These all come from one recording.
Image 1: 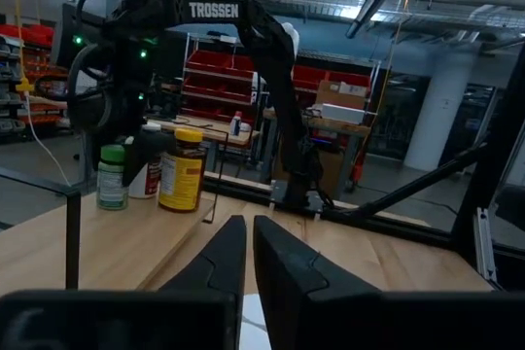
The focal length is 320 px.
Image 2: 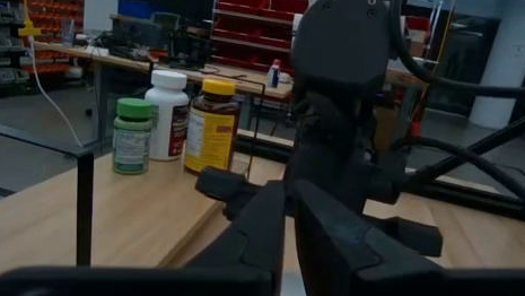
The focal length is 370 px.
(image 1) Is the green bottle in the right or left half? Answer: left
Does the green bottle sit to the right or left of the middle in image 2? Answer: left
